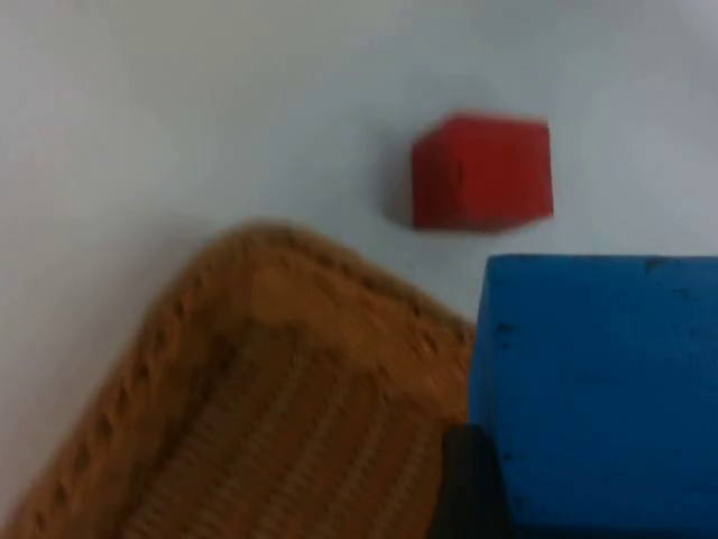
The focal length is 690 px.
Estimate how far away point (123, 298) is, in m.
0.30
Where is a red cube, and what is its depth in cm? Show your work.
Pixel: (482, 167)
Edge pixels: (412, 173), (550, 173)
Span in the image = 550 - 412 = 138 px
Real span ~ 6.7 cm
Distance = focal length * real span / span in the image = 690 * 6.7 / 138 = 33.5 cm
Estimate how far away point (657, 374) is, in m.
0.11
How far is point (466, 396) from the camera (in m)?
0.30
